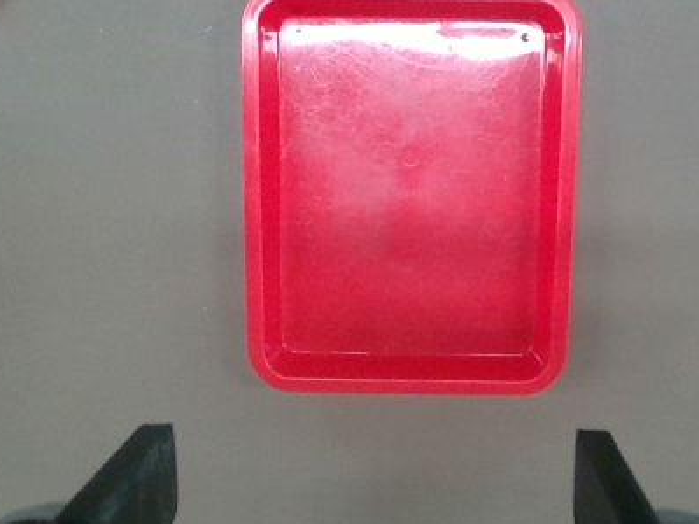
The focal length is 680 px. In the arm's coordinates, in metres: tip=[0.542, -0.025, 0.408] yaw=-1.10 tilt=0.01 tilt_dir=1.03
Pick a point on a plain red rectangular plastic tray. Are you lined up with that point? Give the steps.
Plain red rectangular plastic tray: at (261, 195)
Where the gripper would land: (412, 216)
Offset right in the picture ≈ -0.119 m
Offset up in the picture ≈ 0.022 m
Picture right, in the arm's axes = (cos(yaw), sin(yaw)) = (cos(-1.10), sin(-1.10)) = (0.454, -0.891)
Picture up, in the arm's axes = (-sin(yaw), cos(yaw)) = (0.891, 0.454)
Move = offset right × picture right + offset up × picture up = -0.119 × (0.454, -0.891) + 0.022 × (0.891, 0.454) = (-0.034, 0.116) m
New position = tip + move = (0.542, -0.025) + (-0.034, 0.116) = (0.508, 0.091) m
Length of the move = √((-0.034)² + 0.116²) = 0.121 m
Lined up (within 0.02 m)? 0.121 ≥ 0.02, so no
